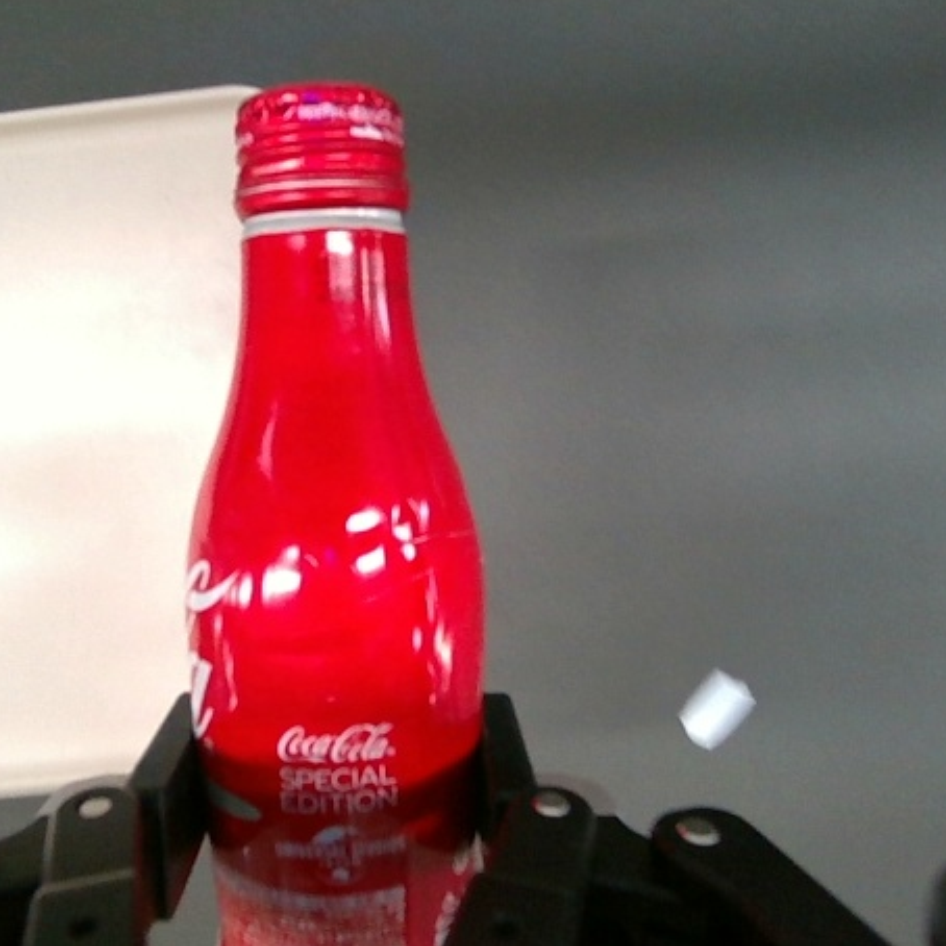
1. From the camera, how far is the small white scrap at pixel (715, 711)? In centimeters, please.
That's 34.6 centimeters.
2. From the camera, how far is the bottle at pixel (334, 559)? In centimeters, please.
That's 11.7 centimeters.
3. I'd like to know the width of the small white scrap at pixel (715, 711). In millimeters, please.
About 34 millimeters across.
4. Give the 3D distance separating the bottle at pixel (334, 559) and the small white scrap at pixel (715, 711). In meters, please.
It's about 0.290 meters.
